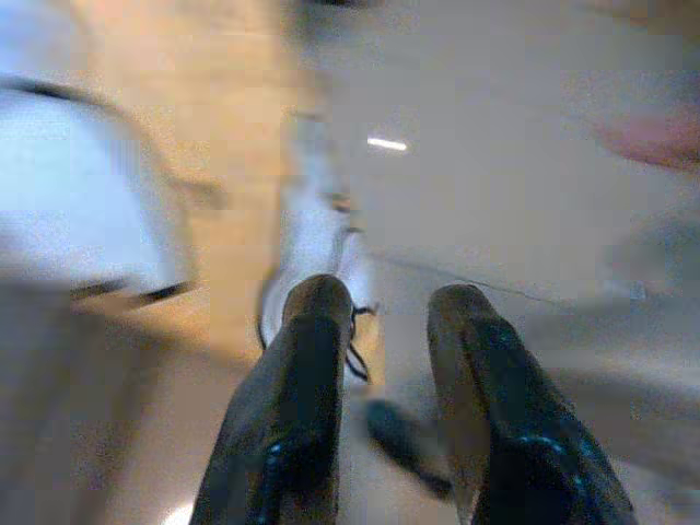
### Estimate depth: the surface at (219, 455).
6.4 centimeters

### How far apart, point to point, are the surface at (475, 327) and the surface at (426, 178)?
79.2 centimeters

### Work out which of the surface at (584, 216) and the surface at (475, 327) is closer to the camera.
the surface at (475, 327)

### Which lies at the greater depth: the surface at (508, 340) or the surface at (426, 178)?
the surface at (426, 178)

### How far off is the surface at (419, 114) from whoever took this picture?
87.1 centimeters

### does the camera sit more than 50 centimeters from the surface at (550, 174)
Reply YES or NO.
YES

